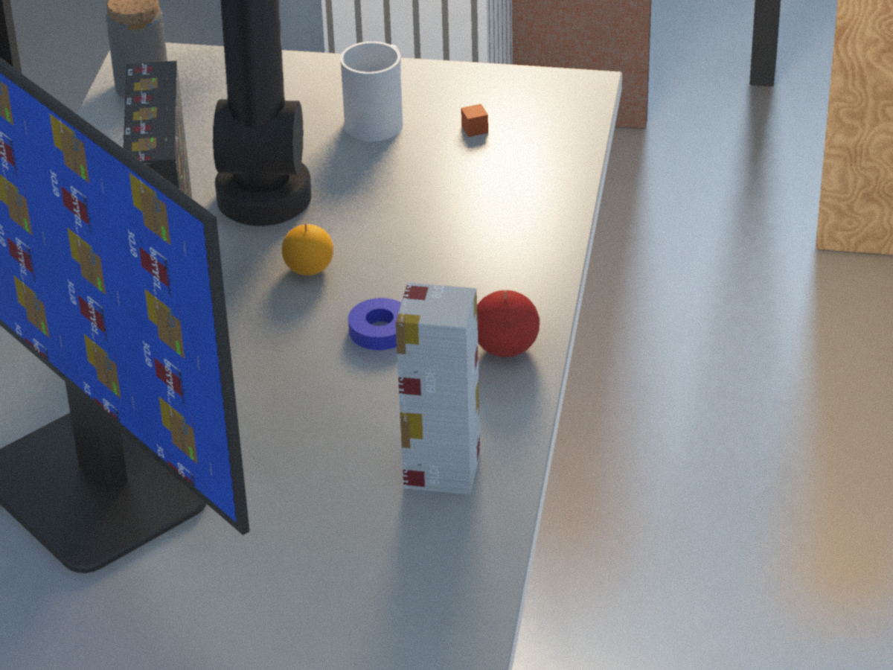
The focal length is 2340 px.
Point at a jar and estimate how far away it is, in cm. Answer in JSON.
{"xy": [134, 36], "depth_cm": 297.0}
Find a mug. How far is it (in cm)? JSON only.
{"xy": [372, 91], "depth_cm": 290.7}
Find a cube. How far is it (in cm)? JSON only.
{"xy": [475, 120], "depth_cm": 294.3}
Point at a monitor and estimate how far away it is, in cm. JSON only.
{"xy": [113, 338], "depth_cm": 222.4}
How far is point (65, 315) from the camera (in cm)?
229.4
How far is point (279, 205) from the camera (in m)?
2.799
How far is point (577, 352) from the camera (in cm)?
410.2
